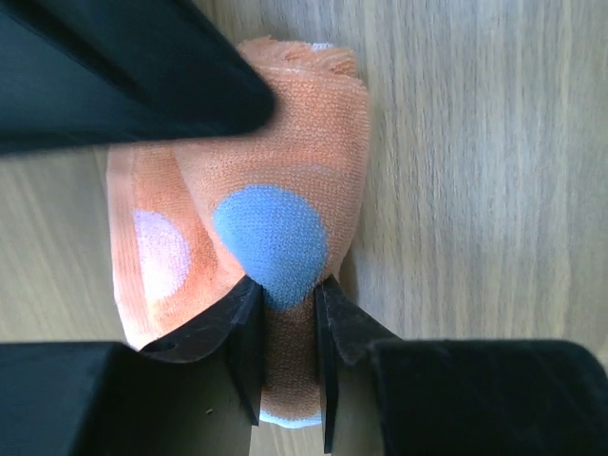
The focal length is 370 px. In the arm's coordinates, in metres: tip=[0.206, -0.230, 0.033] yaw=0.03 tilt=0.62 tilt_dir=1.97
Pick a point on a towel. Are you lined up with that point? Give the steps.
Towel: at (262, 204)
Where the gripper would land if it went straight down: (292, 273)
Error right in the picture ≈ -0.002 m
Error up in the picture ≈ 0.034 m
Picture right, in the arm's axes = (cos(yaw), sin(yaw)) = (cos(0.03), sin(0.03)) = (1.000, 0.030)
Picture up, in the arm's axes = (-sin(yaw), cos(yaw)) = (-0.030, 1.000)
Move = error right × picture right + error up × picture up = -0.002 × (1.000, 0.030) + 0.034 × (-0.030, 1.000) = (-0.003, 0.034) m
New position = tip + move = (0.206, -0.230) + (-0.003, 0.034) = (0.203, -0.196) m
Length of the move = √((-0.003)² + 0.034²) = 0.034 m
Lined up (within 0.02 m)? 0.034 ≥ 0.02, so no
